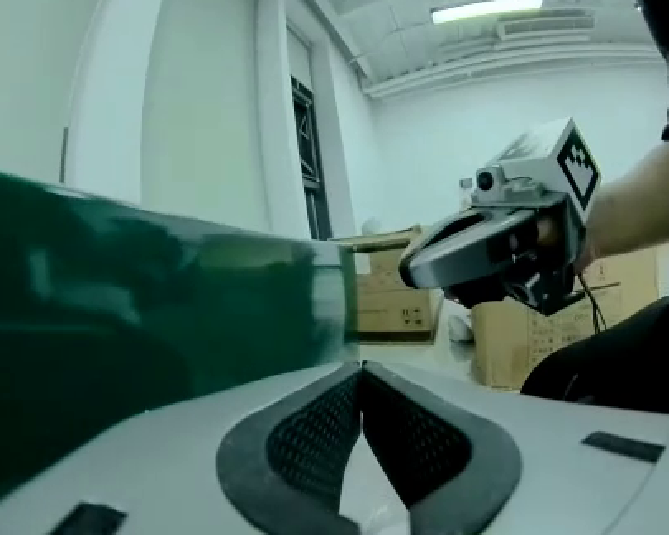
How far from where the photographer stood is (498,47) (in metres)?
1.922

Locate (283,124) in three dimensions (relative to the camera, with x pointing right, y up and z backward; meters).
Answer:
(-0.324, 0.857, -1.349)

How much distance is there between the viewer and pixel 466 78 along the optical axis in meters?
2.507

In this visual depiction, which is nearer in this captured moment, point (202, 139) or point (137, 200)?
point (137, 200)

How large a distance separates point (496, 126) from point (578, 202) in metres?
3.578

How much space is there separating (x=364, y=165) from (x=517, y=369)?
2.399 m

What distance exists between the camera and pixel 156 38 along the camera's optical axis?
2.370 ft

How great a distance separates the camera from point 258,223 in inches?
54.28

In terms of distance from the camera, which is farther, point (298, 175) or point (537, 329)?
point (298, 175)

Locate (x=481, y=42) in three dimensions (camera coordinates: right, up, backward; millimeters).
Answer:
(1800, 2778, -2029)

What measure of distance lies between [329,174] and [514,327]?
1.946m

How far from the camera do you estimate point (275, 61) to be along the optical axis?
1301 millimetres

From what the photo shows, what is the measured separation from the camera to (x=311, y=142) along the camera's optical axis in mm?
2156

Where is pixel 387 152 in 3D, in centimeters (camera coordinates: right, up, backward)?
(73.1, 160.6, -319.0)

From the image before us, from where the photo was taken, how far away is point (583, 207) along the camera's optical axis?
0.441ft

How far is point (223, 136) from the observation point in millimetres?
1151

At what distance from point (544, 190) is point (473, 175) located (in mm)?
3329

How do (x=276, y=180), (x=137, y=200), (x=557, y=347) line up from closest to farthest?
(x=557, y=347), (x=137, y=200), (x=276, y=180)

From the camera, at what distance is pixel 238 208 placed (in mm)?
1246

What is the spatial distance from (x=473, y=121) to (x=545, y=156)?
11.693ft

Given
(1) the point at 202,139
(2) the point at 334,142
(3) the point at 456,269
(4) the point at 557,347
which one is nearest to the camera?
(3) the point at 456,269

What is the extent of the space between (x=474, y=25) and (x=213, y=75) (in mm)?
3047

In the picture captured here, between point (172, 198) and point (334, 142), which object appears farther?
point (334, 142)
